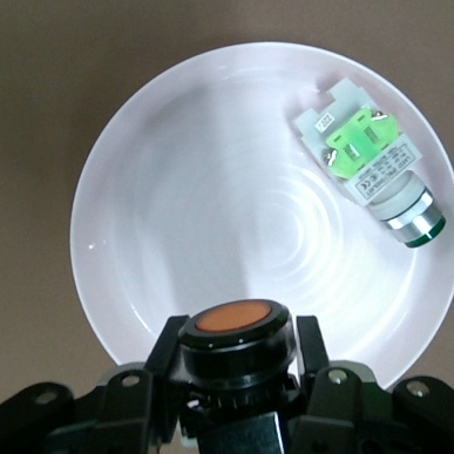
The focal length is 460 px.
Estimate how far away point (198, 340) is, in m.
0.122
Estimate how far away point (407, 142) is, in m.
0.200
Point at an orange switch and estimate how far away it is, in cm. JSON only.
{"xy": [236, 318], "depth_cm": 13.3}
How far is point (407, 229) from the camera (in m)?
0.207
